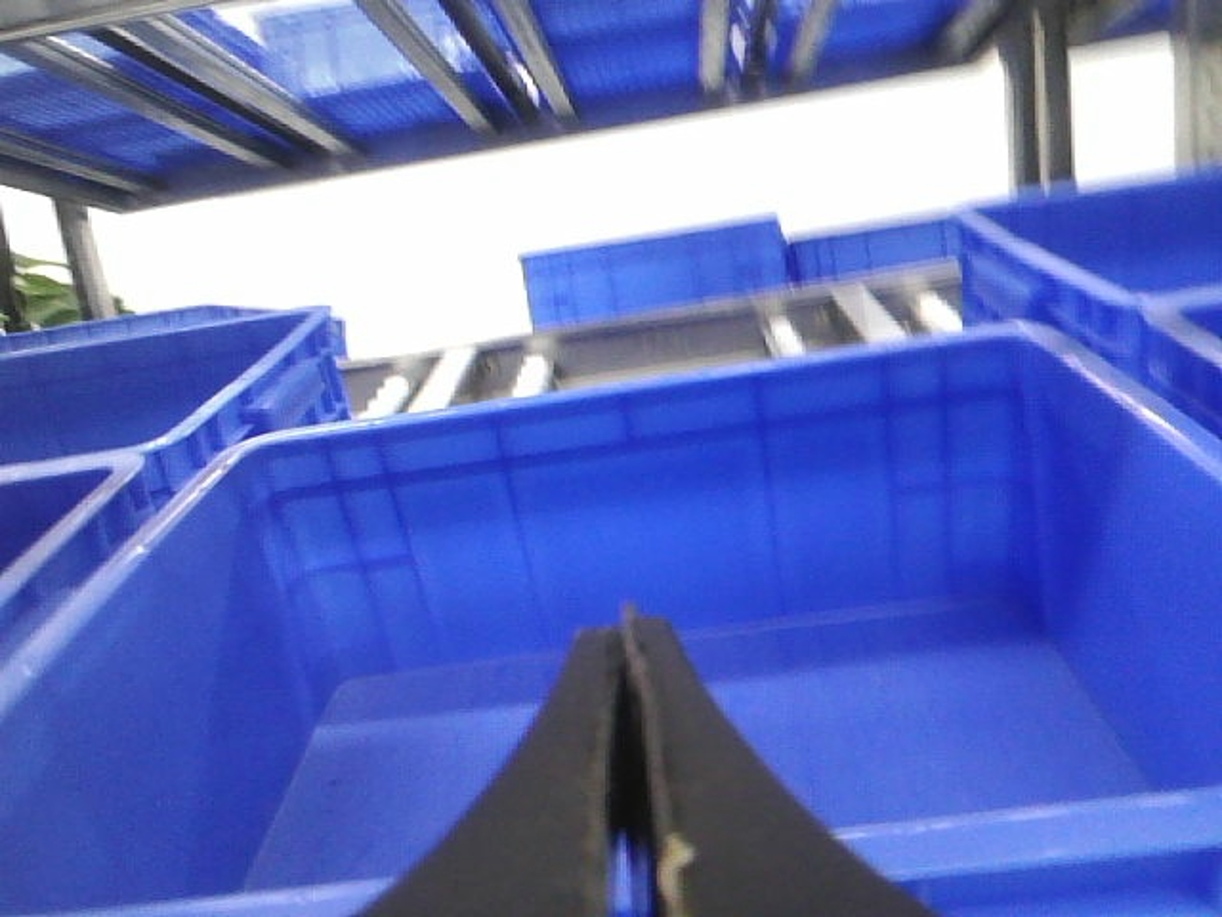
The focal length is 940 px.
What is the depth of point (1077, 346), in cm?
44.4
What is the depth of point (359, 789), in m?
0.480
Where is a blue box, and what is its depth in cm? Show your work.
Pixel: (638, 276)
Opposite edges: (528, 293), (785, 254)
Span in the image = sqrt((785 - 528)^2 + (293 - 254)^2) = 260 px
Real span: about 42.5 cm
Depth = focal length * real span / span in the image = 940 * 42.5 / 260 = 153.7 cm
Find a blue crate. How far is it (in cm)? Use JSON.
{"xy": [927, 558], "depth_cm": 52.4}
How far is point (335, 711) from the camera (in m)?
0.539
